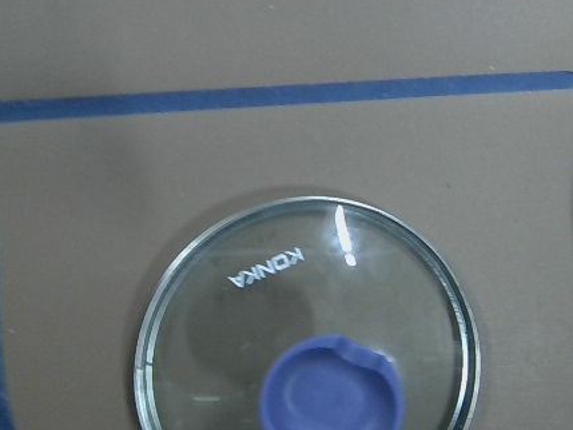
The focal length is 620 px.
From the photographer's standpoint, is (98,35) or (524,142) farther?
(524,142)

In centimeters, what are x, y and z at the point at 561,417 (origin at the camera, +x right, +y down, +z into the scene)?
(15.1, 11.1, 33.6)

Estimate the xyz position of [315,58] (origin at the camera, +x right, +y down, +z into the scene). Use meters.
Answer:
(0.015, -0.079, 0.310)

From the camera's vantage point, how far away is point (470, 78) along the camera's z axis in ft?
1.048

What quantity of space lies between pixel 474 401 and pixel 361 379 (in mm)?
93

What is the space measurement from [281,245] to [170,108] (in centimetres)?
8.6

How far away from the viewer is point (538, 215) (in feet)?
1.076

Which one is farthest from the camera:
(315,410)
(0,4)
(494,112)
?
(494,112)

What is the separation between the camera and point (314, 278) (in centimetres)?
31.7

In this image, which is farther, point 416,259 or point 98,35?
point 416,259

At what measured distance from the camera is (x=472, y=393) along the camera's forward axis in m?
0.328

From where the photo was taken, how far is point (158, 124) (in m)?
0.304

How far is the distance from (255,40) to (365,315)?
0.492ft

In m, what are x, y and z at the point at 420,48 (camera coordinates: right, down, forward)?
(0.069, -0.086, 0.315)

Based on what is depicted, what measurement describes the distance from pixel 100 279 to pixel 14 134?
0.261 ft

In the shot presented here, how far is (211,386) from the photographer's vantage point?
1.032 ft

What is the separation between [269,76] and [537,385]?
0.717ft

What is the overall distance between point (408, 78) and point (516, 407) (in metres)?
0.187

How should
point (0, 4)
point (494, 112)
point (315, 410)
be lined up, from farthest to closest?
point (494, 112), point (0, 4), point (315, 410)

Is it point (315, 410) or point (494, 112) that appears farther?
point (494, 112)

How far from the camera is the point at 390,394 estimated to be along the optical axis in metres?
0.268

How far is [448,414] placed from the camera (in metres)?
0.328

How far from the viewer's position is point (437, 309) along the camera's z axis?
0.325 metres
